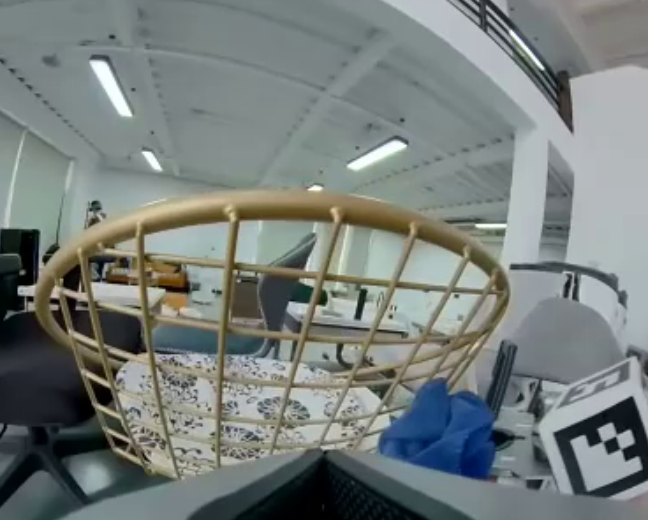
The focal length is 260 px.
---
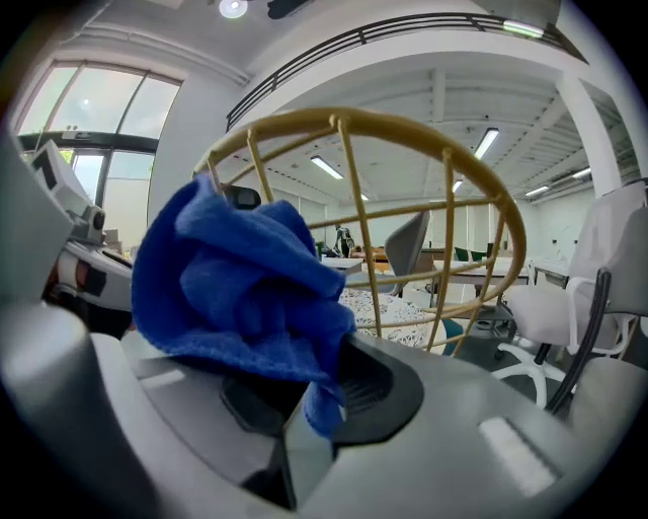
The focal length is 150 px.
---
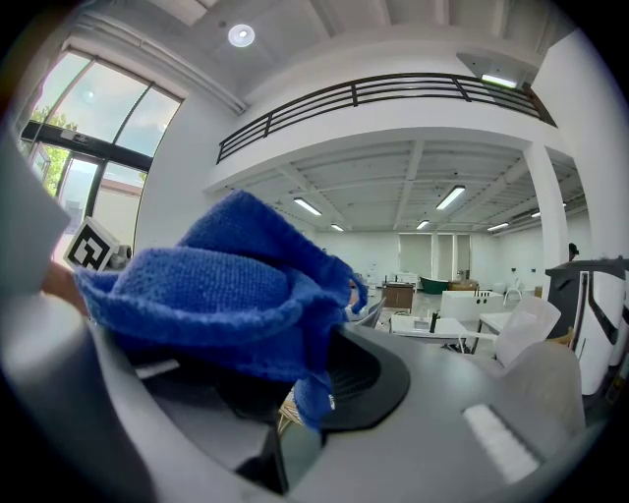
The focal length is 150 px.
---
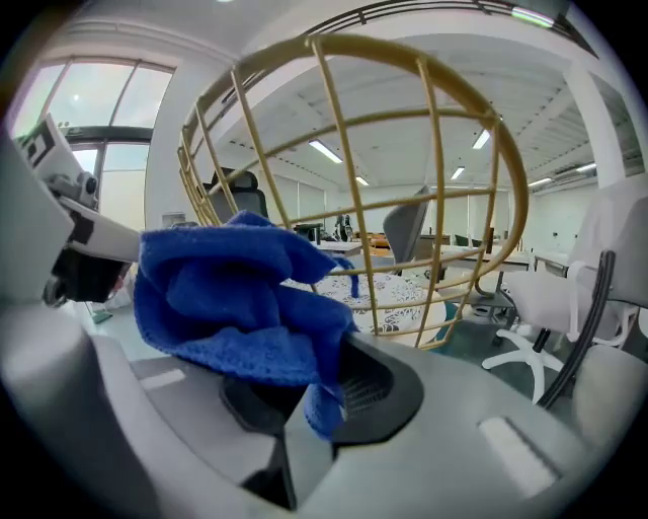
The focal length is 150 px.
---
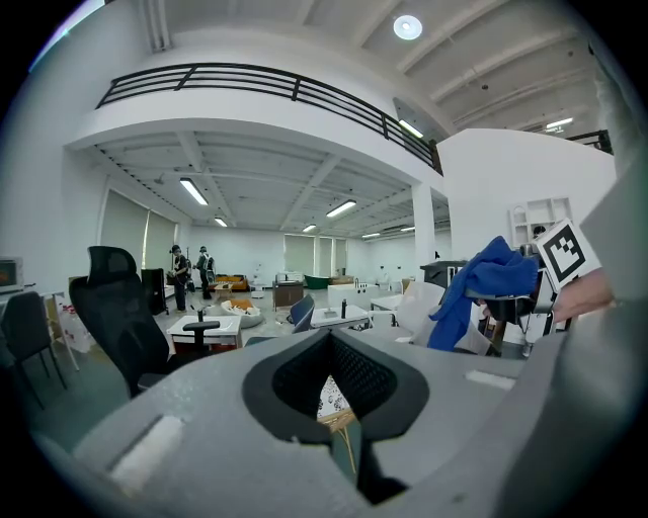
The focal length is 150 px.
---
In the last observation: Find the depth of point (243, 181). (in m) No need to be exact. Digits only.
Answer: 2.6
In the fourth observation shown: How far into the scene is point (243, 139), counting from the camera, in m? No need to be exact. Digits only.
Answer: 2.5
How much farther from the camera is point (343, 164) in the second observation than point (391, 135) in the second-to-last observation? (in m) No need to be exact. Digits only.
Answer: 0.9
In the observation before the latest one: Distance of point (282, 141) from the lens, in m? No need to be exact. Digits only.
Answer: 2.8
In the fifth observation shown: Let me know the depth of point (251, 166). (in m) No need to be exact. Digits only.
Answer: 2.1
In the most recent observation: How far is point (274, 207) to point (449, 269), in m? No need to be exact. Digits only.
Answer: 4.2
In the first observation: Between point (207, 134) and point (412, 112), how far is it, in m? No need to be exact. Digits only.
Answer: 3.0
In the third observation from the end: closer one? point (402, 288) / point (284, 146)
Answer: point (284, 146)
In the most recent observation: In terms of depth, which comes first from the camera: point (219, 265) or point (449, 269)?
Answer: point (449, 269)
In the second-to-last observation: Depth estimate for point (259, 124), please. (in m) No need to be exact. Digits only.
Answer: 2.1
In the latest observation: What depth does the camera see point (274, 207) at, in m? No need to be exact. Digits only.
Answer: 4.1
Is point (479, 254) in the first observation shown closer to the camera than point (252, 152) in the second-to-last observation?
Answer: Yes.
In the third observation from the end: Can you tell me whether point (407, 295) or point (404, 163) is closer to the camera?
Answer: point (404, 163)
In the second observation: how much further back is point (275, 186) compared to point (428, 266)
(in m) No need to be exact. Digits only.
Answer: 0.9
